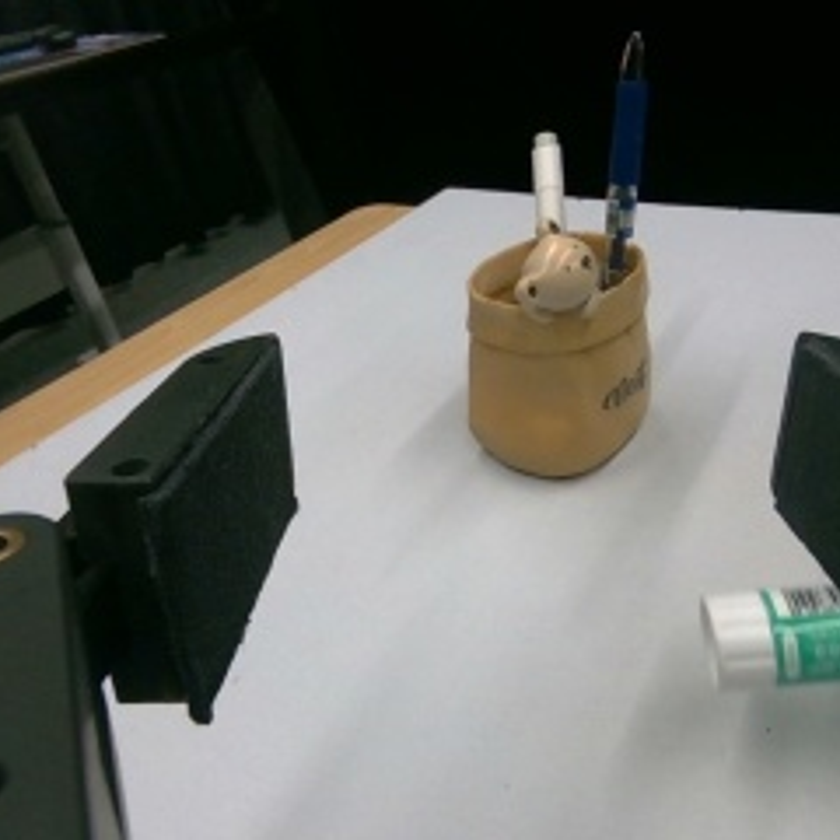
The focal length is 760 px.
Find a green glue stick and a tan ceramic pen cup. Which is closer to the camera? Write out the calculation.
Green glue stick: at (789, 638), depth ≈ 18.6 cm
Tan ceramic pen cup: at (558, 376), depth ≈ 29.4 cm
Compare the depths: 18.6 < 29.4
Closer to the camera: green glue stick
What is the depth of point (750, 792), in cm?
20.3
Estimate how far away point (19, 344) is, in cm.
211.5
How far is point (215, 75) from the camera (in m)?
2.507
